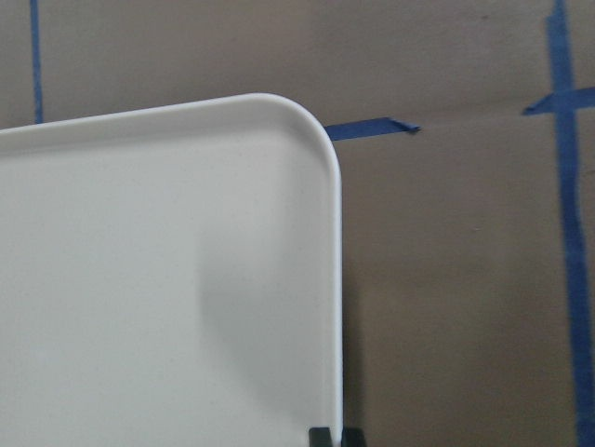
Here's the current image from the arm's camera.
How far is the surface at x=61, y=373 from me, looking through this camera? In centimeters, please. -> 22.8 centimeters
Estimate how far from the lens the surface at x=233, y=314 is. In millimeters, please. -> 213 millimeters
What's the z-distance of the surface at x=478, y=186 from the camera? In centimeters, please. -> 23.7 centimeters
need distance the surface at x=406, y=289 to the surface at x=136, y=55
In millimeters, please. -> 269 millimeters
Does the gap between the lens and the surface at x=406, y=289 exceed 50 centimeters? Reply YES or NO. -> NO
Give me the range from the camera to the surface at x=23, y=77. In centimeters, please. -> 39.0 centimeters
